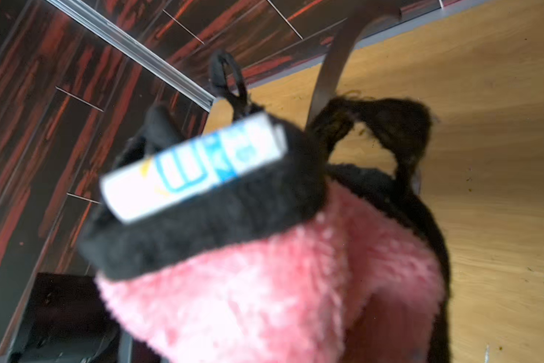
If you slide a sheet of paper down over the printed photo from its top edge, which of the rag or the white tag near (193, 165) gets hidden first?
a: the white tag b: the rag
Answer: a: the white tag
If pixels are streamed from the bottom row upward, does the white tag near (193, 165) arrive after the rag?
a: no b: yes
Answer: b: yes
